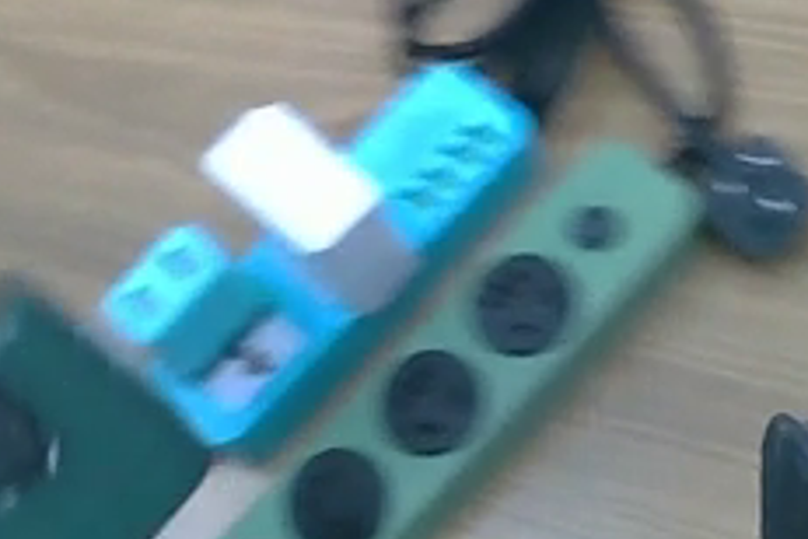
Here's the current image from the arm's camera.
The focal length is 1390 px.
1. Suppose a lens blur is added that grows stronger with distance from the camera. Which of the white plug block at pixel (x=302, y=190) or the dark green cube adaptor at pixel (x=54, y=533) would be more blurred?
the white plug block
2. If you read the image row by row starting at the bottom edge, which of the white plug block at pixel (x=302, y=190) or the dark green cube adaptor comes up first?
the dark green cube adaptor
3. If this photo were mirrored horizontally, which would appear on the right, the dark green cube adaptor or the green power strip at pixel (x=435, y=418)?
the dark green cube adaptor
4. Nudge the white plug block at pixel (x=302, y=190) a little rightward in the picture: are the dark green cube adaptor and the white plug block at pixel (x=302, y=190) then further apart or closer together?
further apart
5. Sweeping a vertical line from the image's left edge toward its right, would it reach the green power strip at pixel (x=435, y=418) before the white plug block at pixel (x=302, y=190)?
no
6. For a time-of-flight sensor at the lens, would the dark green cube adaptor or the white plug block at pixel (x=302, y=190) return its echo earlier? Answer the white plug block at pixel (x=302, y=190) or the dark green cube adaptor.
the dark green cube adaptor
